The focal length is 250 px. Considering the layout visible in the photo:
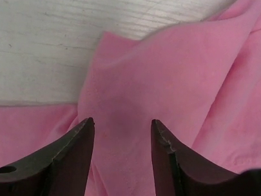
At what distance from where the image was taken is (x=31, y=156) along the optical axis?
92mm

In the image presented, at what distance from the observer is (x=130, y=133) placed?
0.181 m

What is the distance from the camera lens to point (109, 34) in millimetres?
179

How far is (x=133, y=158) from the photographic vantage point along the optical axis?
7.25 inches

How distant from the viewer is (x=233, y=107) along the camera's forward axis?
0.617 feet

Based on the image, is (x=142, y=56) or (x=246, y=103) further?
(x=246, y=103)

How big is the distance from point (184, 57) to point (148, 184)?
0.096m

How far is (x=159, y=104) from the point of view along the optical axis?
0.178 meters

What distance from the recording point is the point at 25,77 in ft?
0.600

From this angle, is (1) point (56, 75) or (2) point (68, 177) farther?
(1) point (56, 75)

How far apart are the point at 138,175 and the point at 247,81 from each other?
0.345 ft

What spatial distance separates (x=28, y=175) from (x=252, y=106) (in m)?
0.181

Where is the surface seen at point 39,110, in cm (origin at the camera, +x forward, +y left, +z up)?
(18.8, 6.8, -0.9)

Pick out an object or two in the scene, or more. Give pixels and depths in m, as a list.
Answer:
- rumpled pink sleeve (184, 87): 0.177 m

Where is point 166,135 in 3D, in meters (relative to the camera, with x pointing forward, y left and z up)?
(0.118, -0.017, -0.018)

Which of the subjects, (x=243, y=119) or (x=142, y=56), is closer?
(x=142, y=56)

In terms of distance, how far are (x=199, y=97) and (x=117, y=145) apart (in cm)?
6.7

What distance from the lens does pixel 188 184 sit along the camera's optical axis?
0.203 ft
